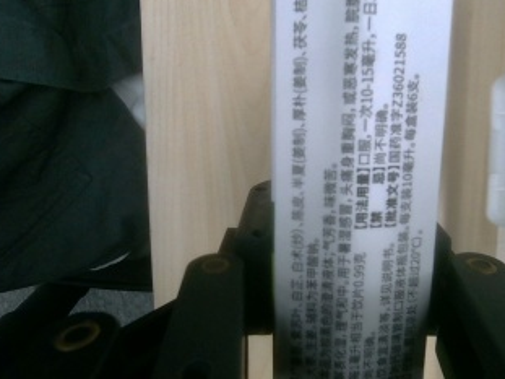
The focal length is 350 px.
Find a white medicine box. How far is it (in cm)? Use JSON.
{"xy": [356, 152], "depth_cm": 6.1}
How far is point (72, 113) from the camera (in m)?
0.263
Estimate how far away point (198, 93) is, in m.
0.204
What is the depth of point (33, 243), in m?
0.283
